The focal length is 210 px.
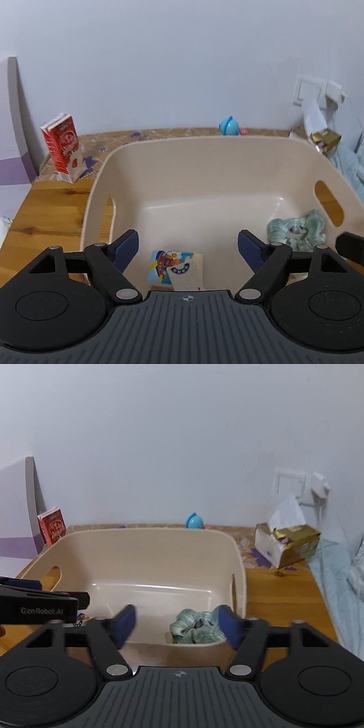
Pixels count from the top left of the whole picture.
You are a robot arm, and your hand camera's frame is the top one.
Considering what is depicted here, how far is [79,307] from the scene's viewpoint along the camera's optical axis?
5.0 centimetres

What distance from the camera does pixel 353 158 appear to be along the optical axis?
508mm

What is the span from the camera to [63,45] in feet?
1.26

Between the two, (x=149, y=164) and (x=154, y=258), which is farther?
(x=149, y=164)

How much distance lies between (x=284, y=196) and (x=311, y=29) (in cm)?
46.3

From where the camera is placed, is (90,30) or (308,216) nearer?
(308,216)

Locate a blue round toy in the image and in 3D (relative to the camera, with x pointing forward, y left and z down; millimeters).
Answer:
(229, 126), at (449, -104, -125)

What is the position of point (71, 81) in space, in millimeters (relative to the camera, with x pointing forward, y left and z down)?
(452, 297, -267)

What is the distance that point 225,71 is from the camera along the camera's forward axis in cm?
46.3

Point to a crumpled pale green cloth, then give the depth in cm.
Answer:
(296, 230), 26.1 cm

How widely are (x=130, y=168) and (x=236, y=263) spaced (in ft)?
0.65

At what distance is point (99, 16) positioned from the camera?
35.0cm

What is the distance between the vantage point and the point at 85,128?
1.801ft

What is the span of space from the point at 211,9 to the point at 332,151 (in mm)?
457

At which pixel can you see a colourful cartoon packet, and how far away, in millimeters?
(171,264), 236 millimeters

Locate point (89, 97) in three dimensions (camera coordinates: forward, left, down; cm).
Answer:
(48.9, 24.9, -22.6)

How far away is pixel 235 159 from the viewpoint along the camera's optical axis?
30.1 cm

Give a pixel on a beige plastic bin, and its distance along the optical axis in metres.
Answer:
[217,151], 0.292 metres

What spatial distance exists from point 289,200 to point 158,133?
36.4 centimetres

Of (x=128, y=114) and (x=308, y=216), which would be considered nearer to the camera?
(x=308, y=216)

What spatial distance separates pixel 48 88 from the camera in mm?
454
